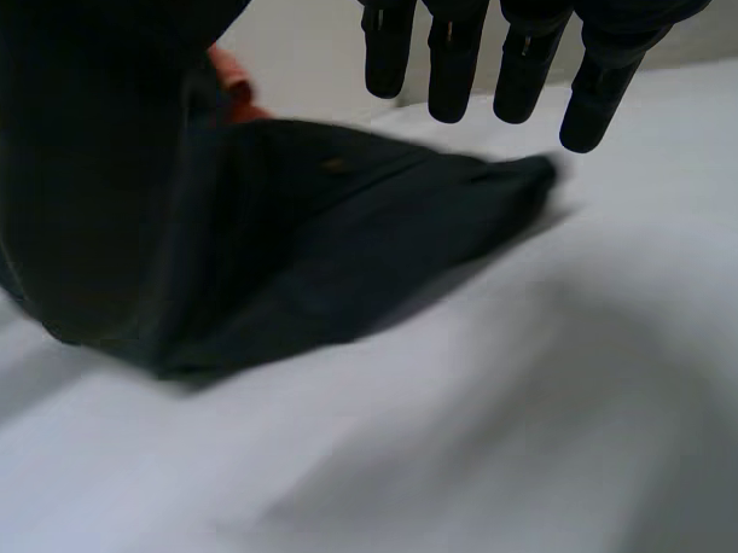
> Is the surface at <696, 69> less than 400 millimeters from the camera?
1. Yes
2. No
2
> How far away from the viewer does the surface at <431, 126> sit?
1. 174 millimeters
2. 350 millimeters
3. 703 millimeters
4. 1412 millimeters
3
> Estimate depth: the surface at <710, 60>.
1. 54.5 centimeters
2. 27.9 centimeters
1
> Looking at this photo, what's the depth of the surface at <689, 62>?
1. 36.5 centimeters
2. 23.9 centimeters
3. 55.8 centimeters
3
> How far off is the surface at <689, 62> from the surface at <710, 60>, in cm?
2.1 centimeters
